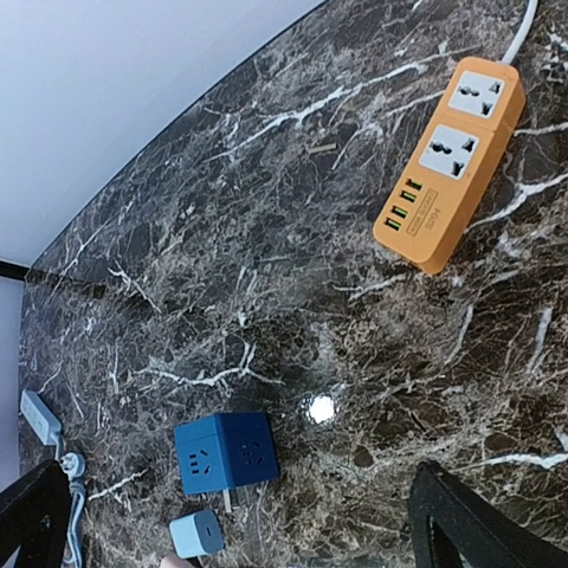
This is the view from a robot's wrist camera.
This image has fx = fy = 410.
When pixel columns are numbered from the right, which object has the smaller column index, the blue cube at [225, 450] or the orange two-socket power strip?
the orange two-socket power strip
If the blue cube at [225, 450] were pushed toward the left edge of the photo, would it get horizontally farther from the orange two-socket power strip?
yes
If this picture were rotated 90 degrees counterclockwise, which of the orange two-socket power strip or the blue cube at [225, 450] would be further left?
the orange two-socket power strip
